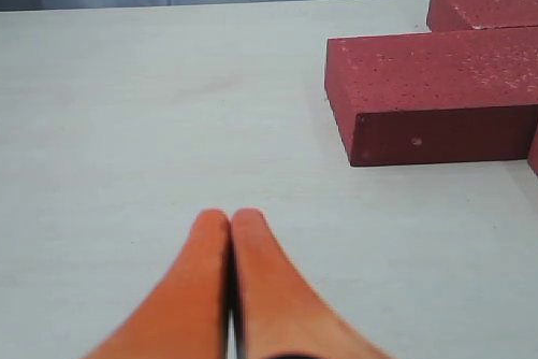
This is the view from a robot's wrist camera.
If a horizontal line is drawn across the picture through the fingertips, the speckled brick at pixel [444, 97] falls above it.
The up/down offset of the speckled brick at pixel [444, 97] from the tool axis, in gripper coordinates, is 0.053 m down.
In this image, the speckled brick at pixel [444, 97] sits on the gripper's right.
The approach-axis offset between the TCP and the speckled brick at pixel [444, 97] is 0.261 m.
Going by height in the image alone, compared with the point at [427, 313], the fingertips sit higher.
